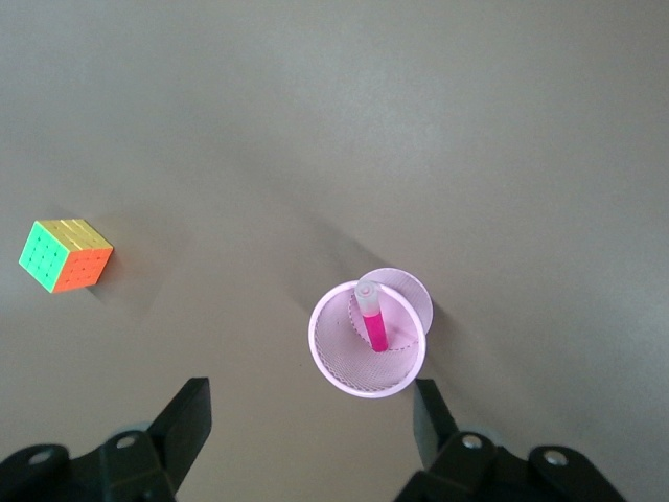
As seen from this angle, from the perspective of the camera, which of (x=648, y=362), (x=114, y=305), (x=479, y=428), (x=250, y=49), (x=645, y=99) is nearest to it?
(x=645, y=99)

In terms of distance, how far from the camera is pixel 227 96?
421 millimetres

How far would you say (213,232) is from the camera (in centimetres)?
44.6

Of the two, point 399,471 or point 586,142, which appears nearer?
point 586,142

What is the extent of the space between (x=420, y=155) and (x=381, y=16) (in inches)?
5.14

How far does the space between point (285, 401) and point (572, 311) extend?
29.6cm

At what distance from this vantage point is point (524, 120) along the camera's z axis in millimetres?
337

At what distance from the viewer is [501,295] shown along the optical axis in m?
0.36

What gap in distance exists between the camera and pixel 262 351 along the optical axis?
0.44 m

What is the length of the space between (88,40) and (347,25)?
317mm

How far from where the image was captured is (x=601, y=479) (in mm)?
93

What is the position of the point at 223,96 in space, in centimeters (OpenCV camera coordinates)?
(-12.0, -16.6, 42.3)

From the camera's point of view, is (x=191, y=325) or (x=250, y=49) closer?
(x=250, y=49)

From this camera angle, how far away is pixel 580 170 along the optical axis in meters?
0.33

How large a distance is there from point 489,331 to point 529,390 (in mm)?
63

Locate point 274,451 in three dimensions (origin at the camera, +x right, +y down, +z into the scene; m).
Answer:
(-0.071, 0.220, 0.453)

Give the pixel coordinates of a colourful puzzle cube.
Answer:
(66, 255)

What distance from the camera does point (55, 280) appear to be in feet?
1.47
